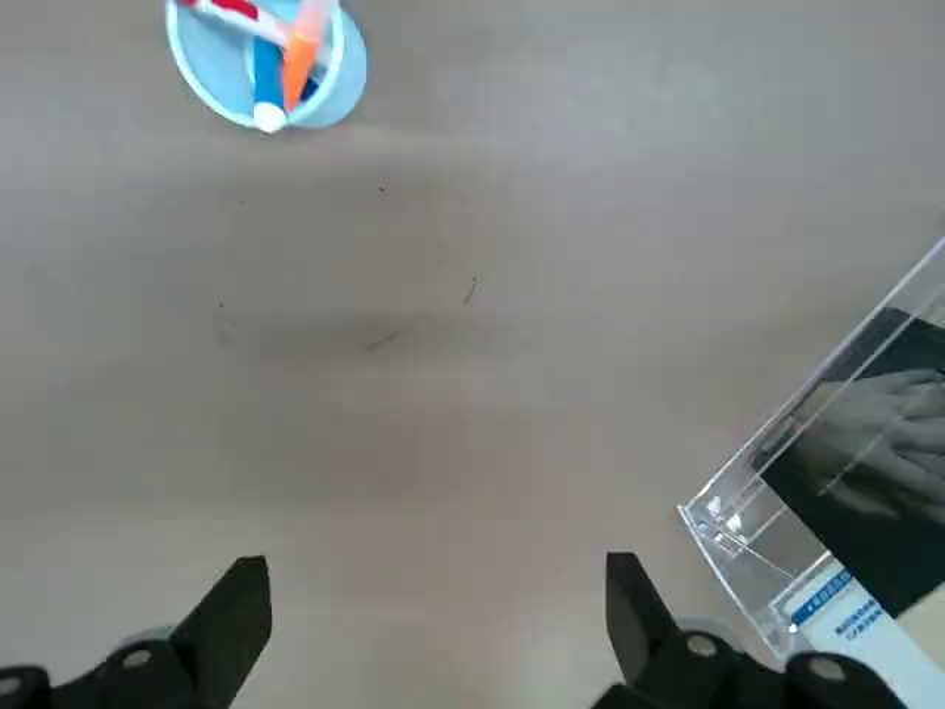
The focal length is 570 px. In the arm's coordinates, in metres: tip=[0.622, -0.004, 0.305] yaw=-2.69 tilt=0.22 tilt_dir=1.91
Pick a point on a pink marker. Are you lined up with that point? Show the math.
Pink marker: pixel (254, 22)
Where the gripper would land: (473, 301)
Error right in the image ≈ -0.113 m
Error up in the image ≈ 0.174 m
Image right, in the arm's axes = (cos(yaw), sin(yaw)) = (cos(-2.69), sin(-2.69)) = (-0.900, -0.436)
Image up, in the arm's axes = (-sin(yaw), cos(yaw)) = (0.436, -0.900)
Move = error right × image right + error up × image up = -0.113 × (-0.900, -0.436) + 0.174 × (0.436, -0.900) = (0.178, -0.107) m
Target = tip + move = (0.622, -0.004) + (0.178, -0.107) = (0.800, -0.111) m
Length of the move = √(0.178² + (-0.107)²) = 0.208 m
Lined up (within 0.02 m)? 0.208 ≥ 0.02, so no
